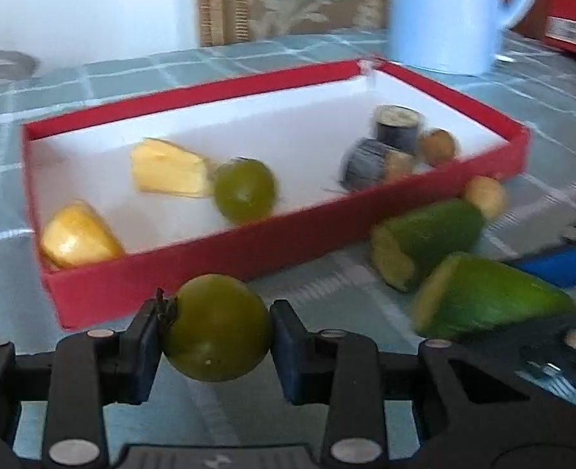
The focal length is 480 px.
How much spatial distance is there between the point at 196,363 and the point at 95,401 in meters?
0.057

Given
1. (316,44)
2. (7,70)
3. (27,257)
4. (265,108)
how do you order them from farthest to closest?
1. (316,44)
2. (7,70)
3. (265,108)
4. (27,257)

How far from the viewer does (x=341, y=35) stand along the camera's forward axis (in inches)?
27.07

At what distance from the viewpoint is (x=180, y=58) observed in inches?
22.58

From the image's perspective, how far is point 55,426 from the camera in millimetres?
64

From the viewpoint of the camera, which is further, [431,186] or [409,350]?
[431,186]

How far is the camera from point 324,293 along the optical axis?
22.3cm

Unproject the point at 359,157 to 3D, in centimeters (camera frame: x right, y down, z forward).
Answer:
(4.1, -4.2, 26.7)

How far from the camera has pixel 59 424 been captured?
6.5 centimetres

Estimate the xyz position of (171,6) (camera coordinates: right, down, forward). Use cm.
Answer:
(-18.7, -37.9, 72.1)

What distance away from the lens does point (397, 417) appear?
166 mm

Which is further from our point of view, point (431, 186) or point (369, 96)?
point (369, 96)

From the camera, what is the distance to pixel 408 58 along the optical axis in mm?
568

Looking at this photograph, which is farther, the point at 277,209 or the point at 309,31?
the point at 309,31

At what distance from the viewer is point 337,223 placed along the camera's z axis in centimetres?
23.3

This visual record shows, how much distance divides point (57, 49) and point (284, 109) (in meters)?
0.487

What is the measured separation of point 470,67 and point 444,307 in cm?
48.3

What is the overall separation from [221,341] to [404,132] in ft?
0.714

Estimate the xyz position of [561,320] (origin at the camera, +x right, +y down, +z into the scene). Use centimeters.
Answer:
(9.1, 2.9, 13.8)

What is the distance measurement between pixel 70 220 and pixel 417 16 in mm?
508

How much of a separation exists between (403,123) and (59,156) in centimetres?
24.2

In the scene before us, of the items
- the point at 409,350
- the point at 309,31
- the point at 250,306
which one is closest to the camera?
the point at 250,306

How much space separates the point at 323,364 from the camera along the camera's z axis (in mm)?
106
